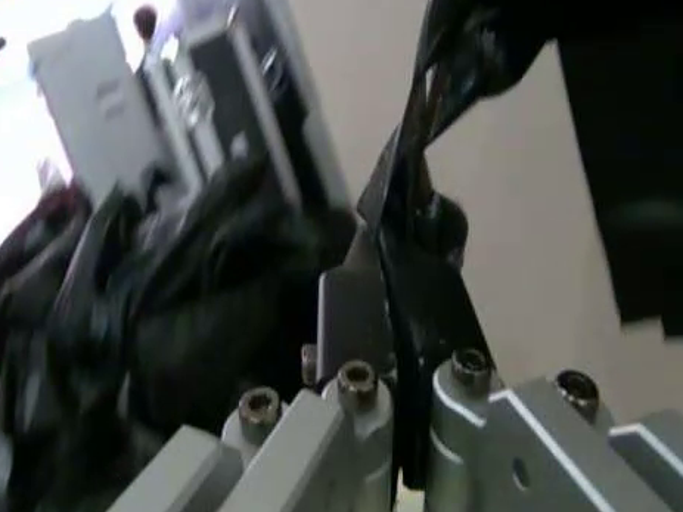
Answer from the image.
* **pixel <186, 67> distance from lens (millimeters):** 1146
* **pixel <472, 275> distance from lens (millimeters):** 553
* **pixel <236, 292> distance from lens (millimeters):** 706
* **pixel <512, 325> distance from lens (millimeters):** 521
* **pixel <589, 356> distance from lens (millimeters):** 444
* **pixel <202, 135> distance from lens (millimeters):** 1160
